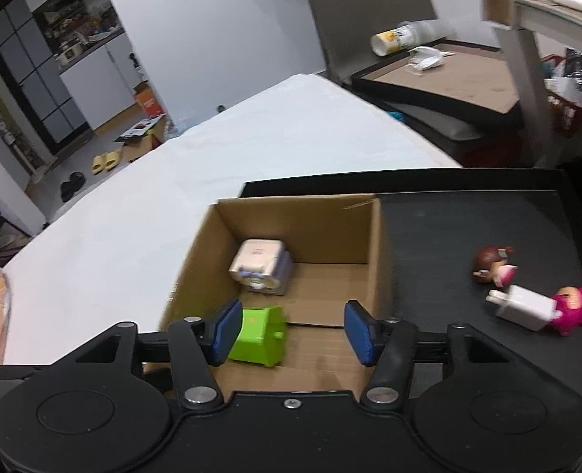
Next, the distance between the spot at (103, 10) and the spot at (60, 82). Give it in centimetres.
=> Roughly 84.3 cm.
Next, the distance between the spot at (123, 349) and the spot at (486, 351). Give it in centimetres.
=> Roughly 10.2 cm.
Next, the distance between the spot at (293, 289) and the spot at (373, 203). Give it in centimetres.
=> Roughly 12.5 cm.
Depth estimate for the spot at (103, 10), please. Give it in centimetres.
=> Roughly 183.6 cm.
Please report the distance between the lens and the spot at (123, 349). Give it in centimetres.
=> Roughly 7.2 cm.
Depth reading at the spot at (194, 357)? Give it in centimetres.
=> Roughly 7.2 cm.
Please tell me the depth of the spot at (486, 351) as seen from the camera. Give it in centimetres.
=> Roughly 7.1 cm.
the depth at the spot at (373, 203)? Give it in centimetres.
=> Roughly 23.2 cm.
